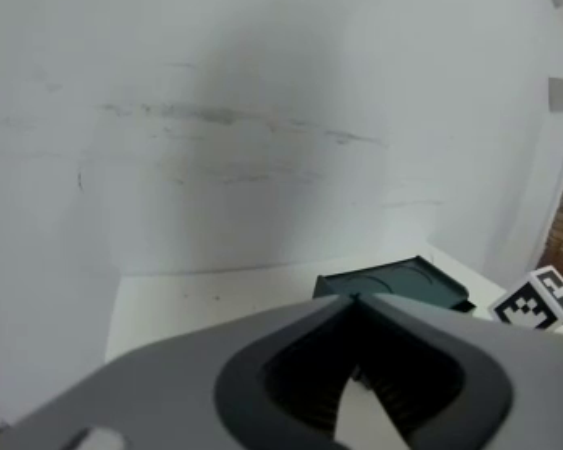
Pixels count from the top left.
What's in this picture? A wrist-camera view past a dark gripper, showing a dark green tray-like object and a black-and-white marker cube on a white surface near a scuffed wall.
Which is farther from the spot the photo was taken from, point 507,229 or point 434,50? point 507,229
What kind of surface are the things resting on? They're on a plain white surface against a white wall.
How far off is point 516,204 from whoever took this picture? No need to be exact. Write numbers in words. ninety-four centimetres
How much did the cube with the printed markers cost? Can't tell from the photo.
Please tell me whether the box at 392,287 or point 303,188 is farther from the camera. point 303,188
